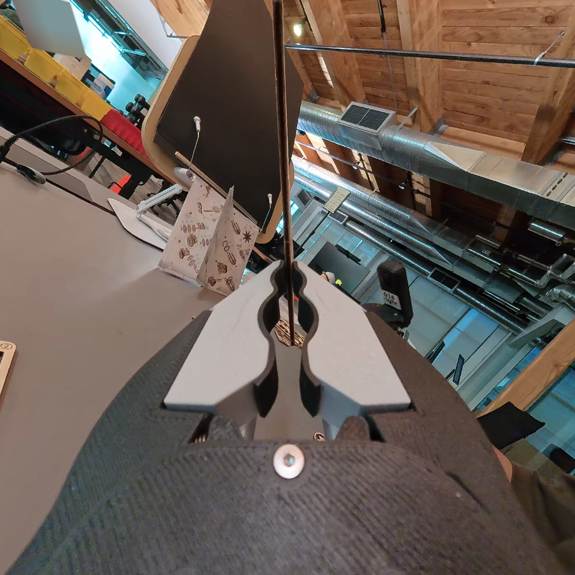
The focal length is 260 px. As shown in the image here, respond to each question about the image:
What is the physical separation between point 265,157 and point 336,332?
57.0cm

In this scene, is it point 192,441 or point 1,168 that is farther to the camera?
point 1,168

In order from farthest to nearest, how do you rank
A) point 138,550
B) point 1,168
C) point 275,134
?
point 275,134, point 1,168, point 138,550

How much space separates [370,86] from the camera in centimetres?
358.9

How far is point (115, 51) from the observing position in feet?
16.104

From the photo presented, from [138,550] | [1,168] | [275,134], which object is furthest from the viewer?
[275,134]

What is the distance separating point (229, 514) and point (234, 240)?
0.496 metres

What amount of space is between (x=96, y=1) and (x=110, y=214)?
696.0 cm

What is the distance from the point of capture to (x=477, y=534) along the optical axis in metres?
0.041

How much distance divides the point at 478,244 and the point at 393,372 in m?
5.358

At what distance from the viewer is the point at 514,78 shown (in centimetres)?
230.8

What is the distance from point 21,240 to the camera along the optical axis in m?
0.238

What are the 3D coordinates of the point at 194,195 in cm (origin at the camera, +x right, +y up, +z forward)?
(-15.2, 15.2, 42.4)

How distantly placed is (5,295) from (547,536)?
586 millimetres

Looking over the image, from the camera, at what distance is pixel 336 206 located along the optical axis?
3.149 meters

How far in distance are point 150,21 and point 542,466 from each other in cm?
894.5

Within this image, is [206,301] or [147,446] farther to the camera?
[206,301]

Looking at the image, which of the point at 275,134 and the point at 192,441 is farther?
the point at 275,134

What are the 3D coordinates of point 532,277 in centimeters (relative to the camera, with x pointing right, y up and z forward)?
(361.7, 15.4, 369.5)

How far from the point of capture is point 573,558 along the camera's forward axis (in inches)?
9.86

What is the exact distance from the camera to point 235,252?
519 mm

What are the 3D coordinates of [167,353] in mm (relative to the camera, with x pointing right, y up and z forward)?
(-36, -20, 79)

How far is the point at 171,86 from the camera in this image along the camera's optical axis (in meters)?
0.388
